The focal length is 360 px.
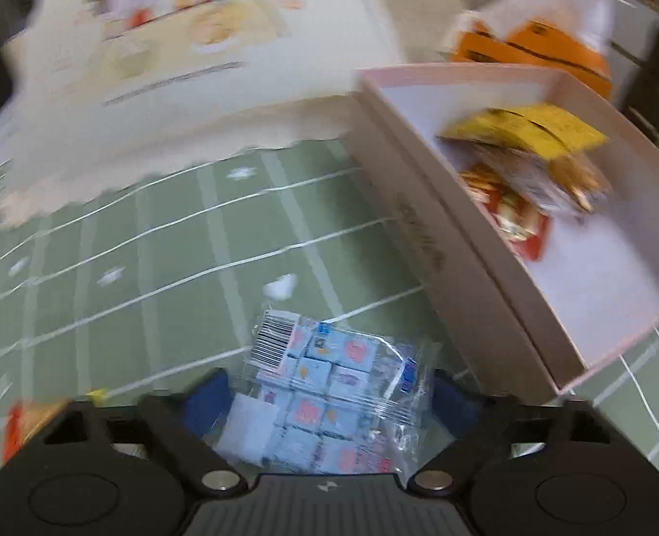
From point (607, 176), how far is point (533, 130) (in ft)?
0.308

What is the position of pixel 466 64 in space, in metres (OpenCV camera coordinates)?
(0.096, -0.144, 0.211)

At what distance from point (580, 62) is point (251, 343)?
34.9 cm

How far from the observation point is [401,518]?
0.152 ft

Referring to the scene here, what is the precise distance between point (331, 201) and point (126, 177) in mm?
172

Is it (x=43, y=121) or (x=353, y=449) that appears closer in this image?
(x=353, y=449)

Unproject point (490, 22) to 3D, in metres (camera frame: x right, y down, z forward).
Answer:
(0.141, -0.219, 0.242)

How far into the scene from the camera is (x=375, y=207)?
22.2cm

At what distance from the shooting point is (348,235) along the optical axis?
0.210 meters

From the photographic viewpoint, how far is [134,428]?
72 millimetres

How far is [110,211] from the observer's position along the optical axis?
23.9 centimetres

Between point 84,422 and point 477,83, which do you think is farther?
point 477,83

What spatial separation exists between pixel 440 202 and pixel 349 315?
0.232ft

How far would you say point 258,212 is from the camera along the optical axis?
0.224m

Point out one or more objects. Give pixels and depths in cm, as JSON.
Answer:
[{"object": "pale pink box", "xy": [443, 257], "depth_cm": 16.5}]

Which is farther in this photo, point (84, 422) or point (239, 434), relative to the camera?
point (239, 434)

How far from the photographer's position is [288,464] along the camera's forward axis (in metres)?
0.105

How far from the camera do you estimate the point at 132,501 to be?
1.76 inches
